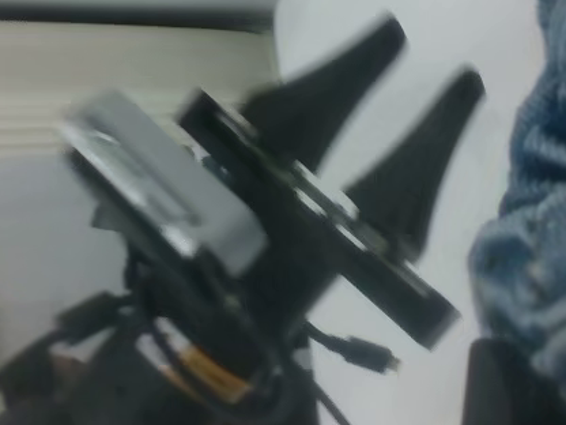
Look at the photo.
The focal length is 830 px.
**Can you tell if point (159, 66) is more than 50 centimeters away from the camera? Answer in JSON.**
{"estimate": true}

